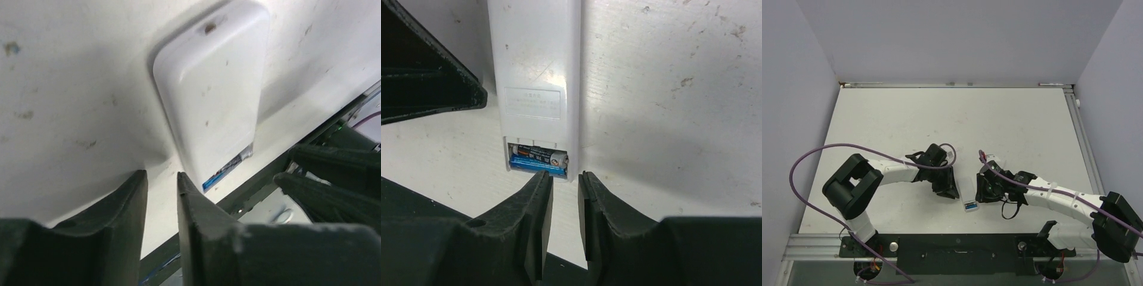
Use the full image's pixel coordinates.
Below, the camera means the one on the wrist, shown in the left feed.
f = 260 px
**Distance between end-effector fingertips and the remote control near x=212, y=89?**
Approx. 6.2 cm

